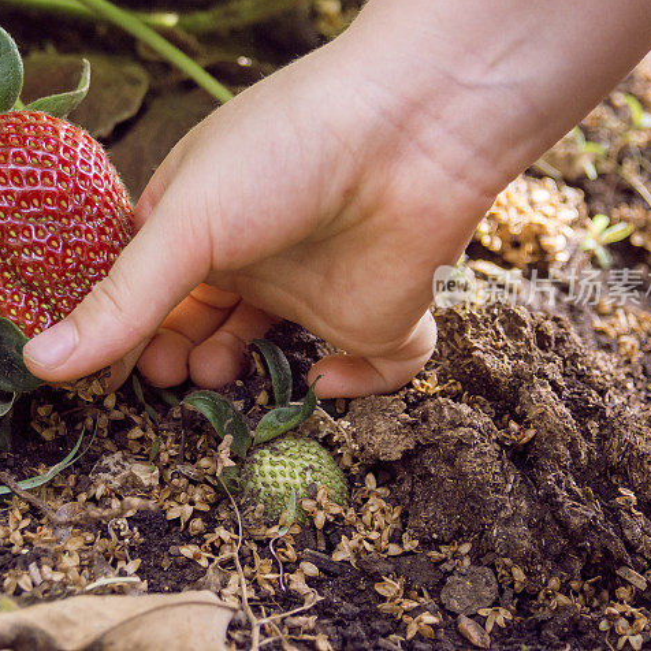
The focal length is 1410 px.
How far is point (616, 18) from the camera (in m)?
0.268
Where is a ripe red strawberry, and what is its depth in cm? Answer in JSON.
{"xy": [36, 215], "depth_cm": 26.3}
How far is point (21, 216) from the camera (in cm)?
26.2
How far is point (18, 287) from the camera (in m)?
0.265
